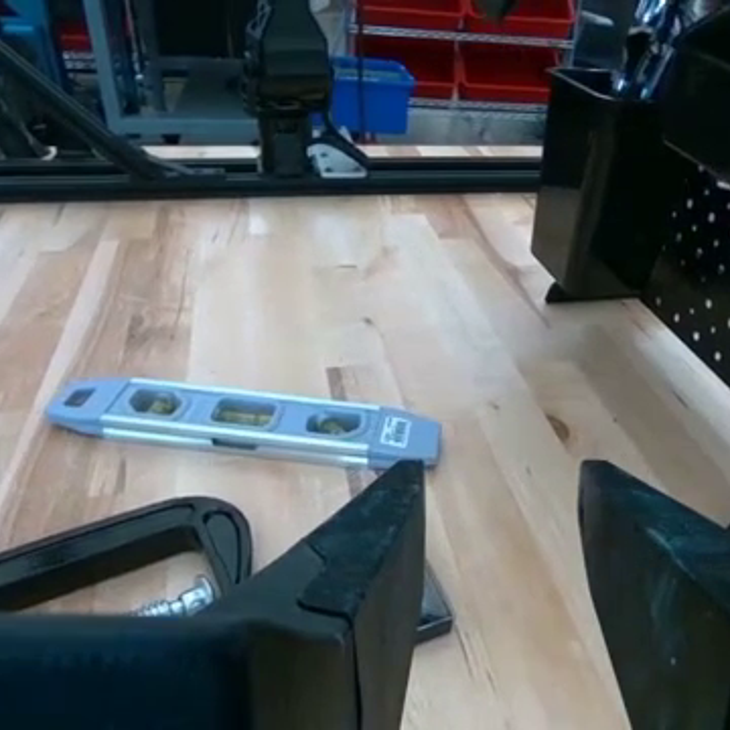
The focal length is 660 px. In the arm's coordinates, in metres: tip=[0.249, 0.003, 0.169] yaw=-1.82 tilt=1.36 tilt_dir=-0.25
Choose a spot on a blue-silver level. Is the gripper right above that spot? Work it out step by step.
Blue-silver level: pixel (151, 412)
Where the gripper would land: below the picture
Offset right in the picture ≈ -0.176 m
Offset up in the picture ≈ 0.220 m
Picture right, in the arm's axes = (cos(yaw), sin(yaw)) = (cos(-1.82), sin(-1.82)) = (-0.247, -0.969)
Picture up, in the arm's axes = (-sin(yaw), cos(yaw)) = (0.969, -0.247)
Move = offset right · picture right + offset up · picture up = -0.176 · (-0.247, -0.969) + 0.220 · (0.969, -0.247) = (0.257, 0.116) m
Target = tip + move = (0.249, 0.003) + (0.257, 0.116) = (0.506, 0.119) m
Length of the move = √(0.257² + 0.116²) = 0.282 m
Lined up (within 0.02 m)? 0.282 ≥ 0.02, so no
